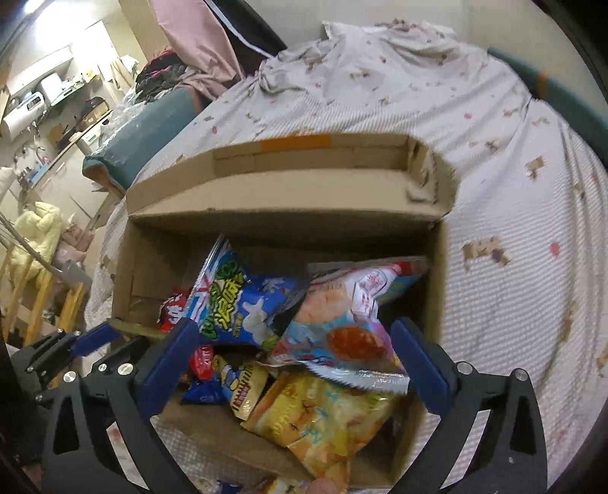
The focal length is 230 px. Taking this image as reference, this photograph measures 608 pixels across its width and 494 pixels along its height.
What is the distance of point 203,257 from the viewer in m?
0.284

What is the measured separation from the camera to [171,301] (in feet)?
0.709

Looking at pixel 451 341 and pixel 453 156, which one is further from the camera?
pixel 453 156

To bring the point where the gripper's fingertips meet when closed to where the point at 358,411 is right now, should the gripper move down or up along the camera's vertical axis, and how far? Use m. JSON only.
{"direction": "down", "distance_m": 0.065}

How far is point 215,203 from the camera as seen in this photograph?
17.9cm

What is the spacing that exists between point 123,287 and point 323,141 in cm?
29.7

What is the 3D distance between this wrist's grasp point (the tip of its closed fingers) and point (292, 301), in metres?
0.071

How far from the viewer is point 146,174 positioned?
0.423 metres

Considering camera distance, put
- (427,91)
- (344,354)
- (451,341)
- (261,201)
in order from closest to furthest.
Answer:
1. (344,354)
2. (261,201)
3. (451,341)
4. (427,91)

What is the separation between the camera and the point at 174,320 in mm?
209

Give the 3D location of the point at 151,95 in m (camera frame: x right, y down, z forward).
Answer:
(-0.506, -0.555, 0.573)

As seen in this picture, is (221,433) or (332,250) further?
(332,250)

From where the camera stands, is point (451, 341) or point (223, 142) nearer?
point (451, 341)

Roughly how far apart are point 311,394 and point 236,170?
313mm

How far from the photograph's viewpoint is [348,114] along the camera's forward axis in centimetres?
46.9

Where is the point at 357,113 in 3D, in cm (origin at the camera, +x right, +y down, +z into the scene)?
(14.6, -32.1, 45.8)

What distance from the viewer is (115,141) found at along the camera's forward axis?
351 mm

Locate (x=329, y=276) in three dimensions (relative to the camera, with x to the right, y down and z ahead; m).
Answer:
(0.024, 0.016, 0.163)

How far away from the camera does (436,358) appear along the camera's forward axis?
0.226ft

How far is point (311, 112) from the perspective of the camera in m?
0.535

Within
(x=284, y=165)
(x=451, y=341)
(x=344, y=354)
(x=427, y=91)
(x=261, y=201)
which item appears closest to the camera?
(x=344, y=354)

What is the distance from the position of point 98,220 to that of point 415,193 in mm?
2669

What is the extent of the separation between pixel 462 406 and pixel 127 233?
28.5cm

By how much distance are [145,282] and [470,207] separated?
1.408 ft

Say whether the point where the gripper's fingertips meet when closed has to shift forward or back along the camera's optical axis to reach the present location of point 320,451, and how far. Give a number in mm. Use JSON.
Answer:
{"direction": "back", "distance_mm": 19}

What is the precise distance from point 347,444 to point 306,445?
0.101 ft

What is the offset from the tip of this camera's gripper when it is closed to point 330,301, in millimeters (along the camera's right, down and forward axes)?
(22, -5, 17)
